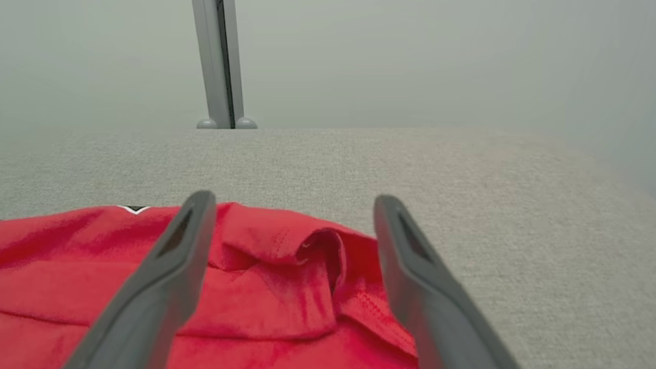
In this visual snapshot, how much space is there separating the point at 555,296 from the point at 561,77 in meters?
0.56

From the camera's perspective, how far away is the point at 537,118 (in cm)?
72.5

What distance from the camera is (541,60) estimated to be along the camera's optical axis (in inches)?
26.40

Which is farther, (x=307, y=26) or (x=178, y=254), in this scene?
(x=307, y=26)

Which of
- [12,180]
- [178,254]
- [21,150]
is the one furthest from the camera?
[21,150]

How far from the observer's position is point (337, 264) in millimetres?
206

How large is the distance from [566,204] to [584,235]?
0.04 meters

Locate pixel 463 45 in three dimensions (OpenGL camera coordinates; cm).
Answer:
(21.5, 22.2, -65.7)

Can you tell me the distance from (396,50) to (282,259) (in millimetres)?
543

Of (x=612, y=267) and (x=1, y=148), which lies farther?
(x=1, y=148)

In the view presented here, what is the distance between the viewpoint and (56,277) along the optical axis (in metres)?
0.21

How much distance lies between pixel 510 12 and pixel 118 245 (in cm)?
63.8

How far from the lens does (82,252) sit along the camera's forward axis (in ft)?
0.78

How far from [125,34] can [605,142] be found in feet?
2.79

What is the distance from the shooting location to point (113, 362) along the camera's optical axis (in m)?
0.06

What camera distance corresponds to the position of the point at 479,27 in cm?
64.2

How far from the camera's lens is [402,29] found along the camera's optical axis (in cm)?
64.2

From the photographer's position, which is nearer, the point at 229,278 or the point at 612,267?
the point at 229,278

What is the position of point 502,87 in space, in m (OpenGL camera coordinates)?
(0.291, 0.163, -0.694)

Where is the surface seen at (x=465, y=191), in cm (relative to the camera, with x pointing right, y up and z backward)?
(10.9, -0.6, -33.3)

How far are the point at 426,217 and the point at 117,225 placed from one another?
21.1cm

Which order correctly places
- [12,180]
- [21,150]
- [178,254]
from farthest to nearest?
1. [21,150]
2. [12,180]
3. [178,254]

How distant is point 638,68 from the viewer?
679 millimetres
